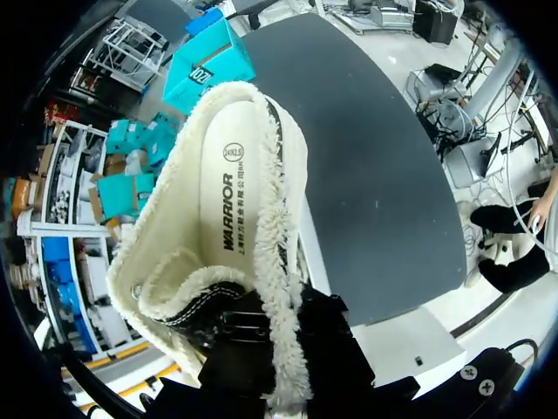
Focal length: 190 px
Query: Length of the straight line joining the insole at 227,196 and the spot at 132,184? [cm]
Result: 157.5
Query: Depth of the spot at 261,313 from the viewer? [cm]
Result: 7.3
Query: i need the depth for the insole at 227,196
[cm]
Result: 13.4
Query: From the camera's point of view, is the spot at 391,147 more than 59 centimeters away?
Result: Nope.
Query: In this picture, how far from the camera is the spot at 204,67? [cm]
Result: 37.2
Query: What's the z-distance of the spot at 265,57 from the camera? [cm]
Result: 48.6
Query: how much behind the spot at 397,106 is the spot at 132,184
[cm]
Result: 76.8
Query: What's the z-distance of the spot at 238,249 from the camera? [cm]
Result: 14.0
